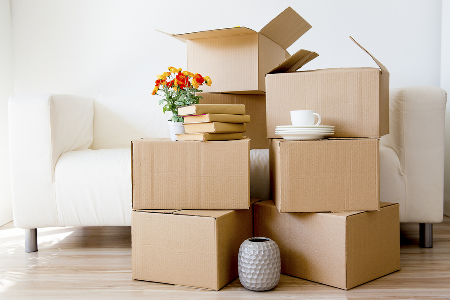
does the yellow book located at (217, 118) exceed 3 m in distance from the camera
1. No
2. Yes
1
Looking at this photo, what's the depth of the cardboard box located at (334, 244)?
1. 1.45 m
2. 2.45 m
1
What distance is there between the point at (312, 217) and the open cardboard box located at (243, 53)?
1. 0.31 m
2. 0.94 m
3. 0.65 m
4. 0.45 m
3
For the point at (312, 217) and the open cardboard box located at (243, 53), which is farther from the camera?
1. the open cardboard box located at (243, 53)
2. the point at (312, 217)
1
